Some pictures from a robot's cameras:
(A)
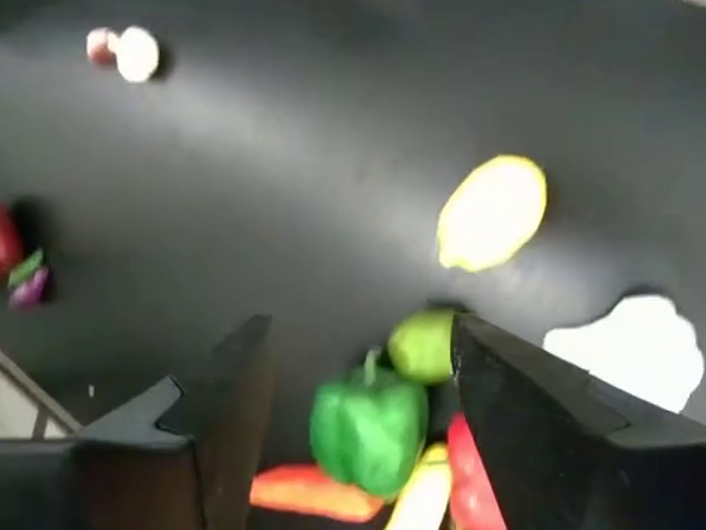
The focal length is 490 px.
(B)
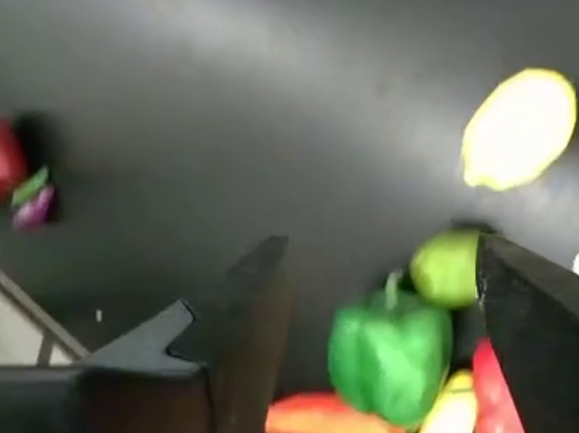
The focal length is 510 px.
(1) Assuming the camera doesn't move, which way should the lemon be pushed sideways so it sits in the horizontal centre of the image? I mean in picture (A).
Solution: Left
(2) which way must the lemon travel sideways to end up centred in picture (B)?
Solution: Left
